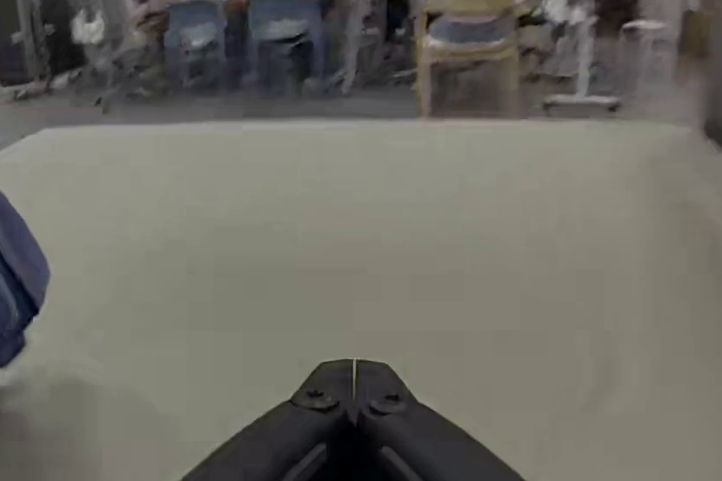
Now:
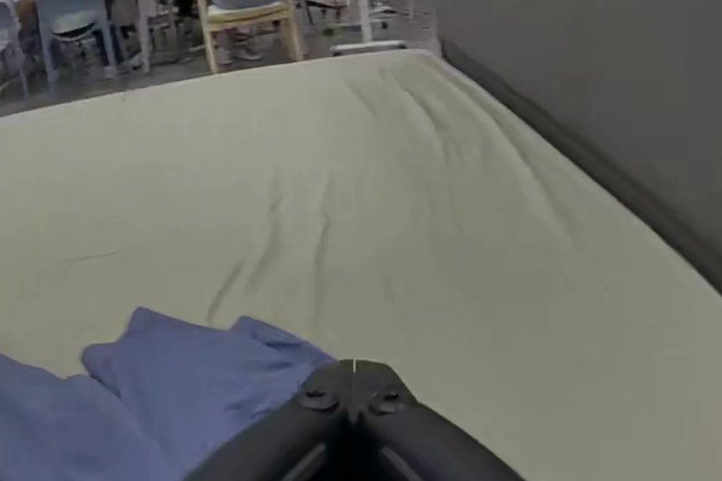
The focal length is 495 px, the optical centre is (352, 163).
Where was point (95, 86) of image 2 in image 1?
[295, 98]
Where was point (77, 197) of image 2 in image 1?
[348, 248]
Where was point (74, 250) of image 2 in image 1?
[360, 323]
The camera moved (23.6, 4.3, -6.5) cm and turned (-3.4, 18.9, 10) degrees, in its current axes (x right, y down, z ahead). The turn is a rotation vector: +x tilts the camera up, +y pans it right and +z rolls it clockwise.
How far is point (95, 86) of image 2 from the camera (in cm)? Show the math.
In image 1: (295, 98)
Lens distortion: too large to triangulate
Estimated depth ≈ 322.7 cm
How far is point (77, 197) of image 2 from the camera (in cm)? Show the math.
In image 1: (348, 248)
Lens distortion: too large to triangulate
Estimated depth ≈ 73.1 cm
